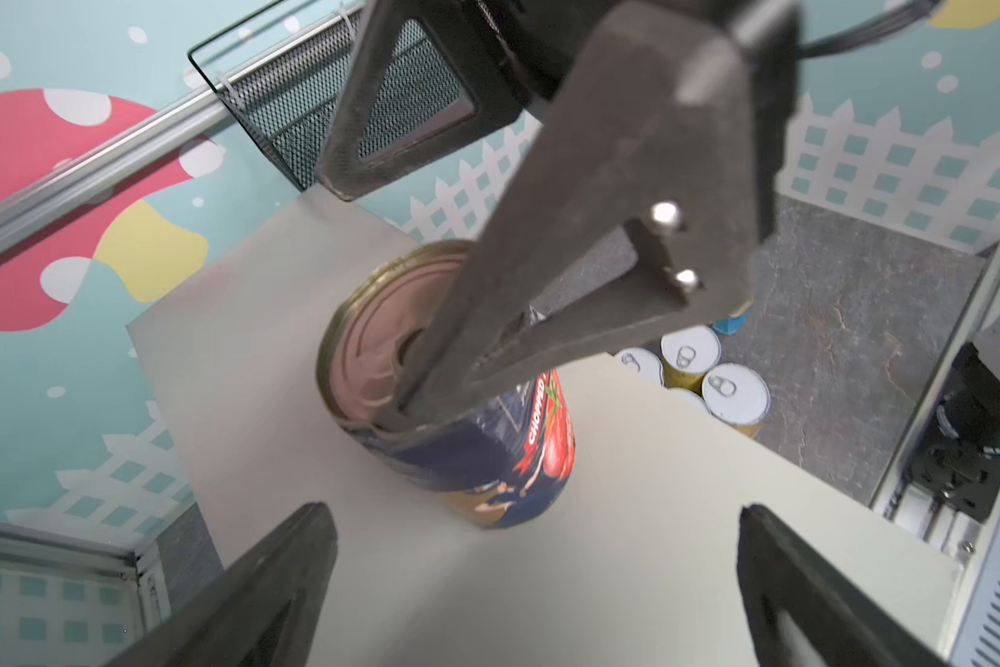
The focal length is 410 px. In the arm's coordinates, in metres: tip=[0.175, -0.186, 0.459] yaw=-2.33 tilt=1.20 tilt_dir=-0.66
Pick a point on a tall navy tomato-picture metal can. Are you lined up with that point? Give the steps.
Tall navy tomato-picture metal can: pixel (496, 460)
Going straight down, the gripper lands at: (585, 597)
Offset right in the image ≈ -0.020 m
Offset up in the image ≈ 0.030 m
Image right, in the arm's axes = (cos(yaw), sin(yaw)) = (cos(-2.33), sin(-2.33)) = (-0.688, -0.725)
Image up, in the arm's axes = (-sin(yaw), cos(yaw)) = (0.725, -0.688)
Move = offset right · image right + offset up · image up = -0.020 · (-0.688, -0.725) + 0.030 · (0.725, -0.688) = (0.036, -0.006) m
Goal = tip + move = (0.175, -0.186) + (0.036, -0.006) = (0.211, -0.192) m
Length of the move = √(0.036² + (-0.006)²) = 0.036 m
Lined up (within 0.02 m)? 0.036 ≥ 0.02, so no
